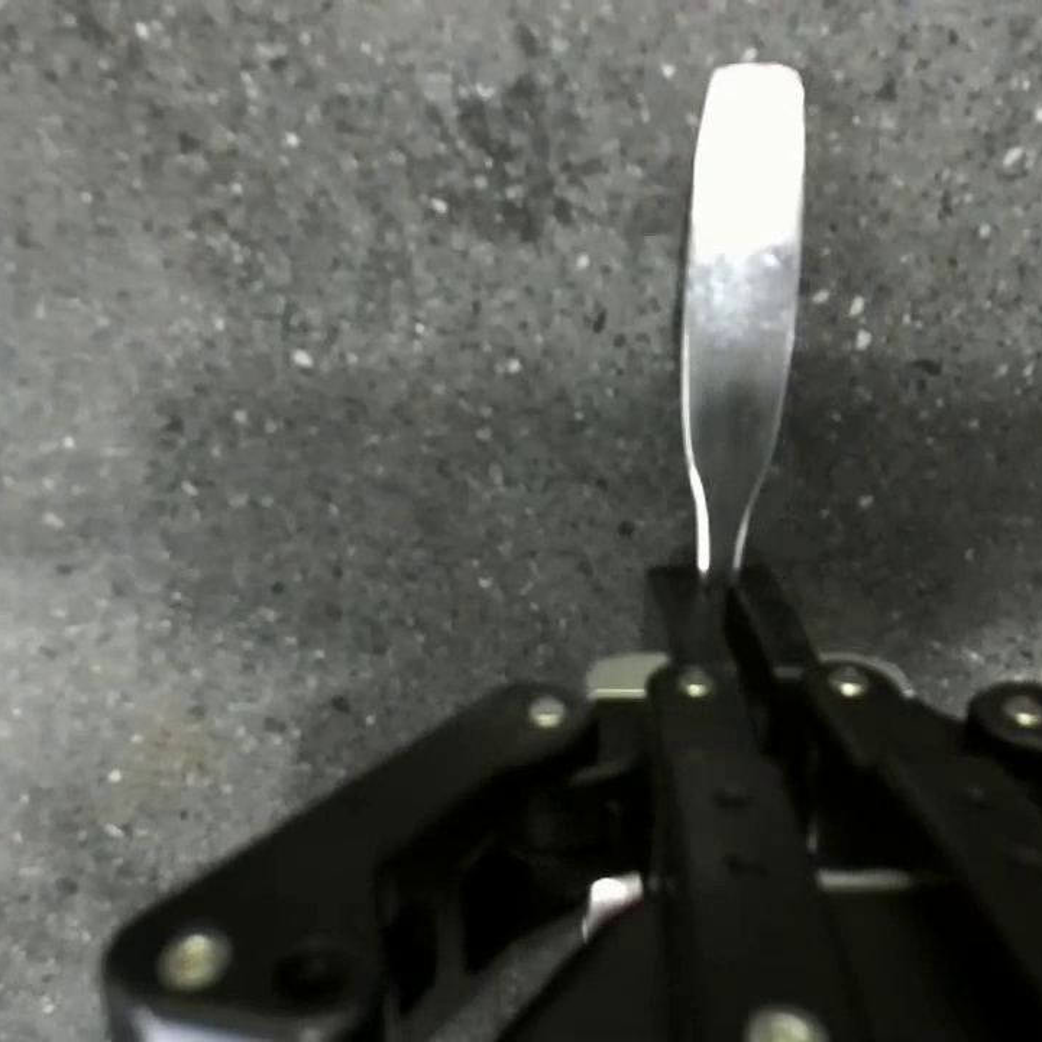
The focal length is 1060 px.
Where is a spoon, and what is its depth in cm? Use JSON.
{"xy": [743, 290], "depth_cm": 15.4}
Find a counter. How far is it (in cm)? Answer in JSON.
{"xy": [13, 505], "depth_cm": 17.5}
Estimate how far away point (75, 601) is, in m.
0.18
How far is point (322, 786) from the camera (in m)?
0.19
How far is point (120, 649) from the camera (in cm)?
18.4
